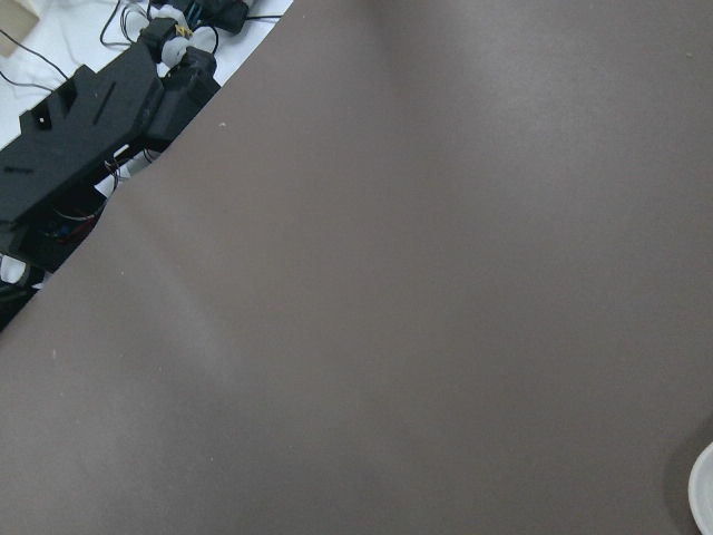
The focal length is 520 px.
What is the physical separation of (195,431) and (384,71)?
0.325m

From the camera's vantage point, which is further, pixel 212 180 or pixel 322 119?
pixel 212 180

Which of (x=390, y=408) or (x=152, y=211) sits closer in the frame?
(x=390, y=408)

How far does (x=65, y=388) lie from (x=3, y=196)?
22.0cm

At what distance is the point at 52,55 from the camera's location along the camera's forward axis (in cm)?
84.1

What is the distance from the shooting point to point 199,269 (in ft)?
1.469

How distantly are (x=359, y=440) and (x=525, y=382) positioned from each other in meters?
0.116

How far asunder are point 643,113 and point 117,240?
45.3 centimetres

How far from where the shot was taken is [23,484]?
0.468m

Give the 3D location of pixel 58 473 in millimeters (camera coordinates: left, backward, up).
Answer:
(263, -454, -178)

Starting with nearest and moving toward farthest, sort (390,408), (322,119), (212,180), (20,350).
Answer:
(390,408)
(322,119)
(212,180)
(20,350)

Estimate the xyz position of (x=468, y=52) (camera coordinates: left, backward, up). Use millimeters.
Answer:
(-84, -393, 165)

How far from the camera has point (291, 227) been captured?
0.419 metres

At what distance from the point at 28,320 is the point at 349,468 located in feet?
1.248

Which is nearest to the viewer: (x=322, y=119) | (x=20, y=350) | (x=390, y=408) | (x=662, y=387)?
(x=662, y=387)

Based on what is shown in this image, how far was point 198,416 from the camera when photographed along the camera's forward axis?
0.409m

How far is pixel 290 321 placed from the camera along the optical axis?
397mm

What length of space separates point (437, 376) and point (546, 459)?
0.264 ft

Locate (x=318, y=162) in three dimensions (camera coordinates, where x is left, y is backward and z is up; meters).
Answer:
(0.032, -0.425, 0.089)

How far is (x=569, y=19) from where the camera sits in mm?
366

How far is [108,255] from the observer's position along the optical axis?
0.500 meters

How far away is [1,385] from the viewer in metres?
0.516

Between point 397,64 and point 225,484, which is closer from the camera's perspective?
point 225,484
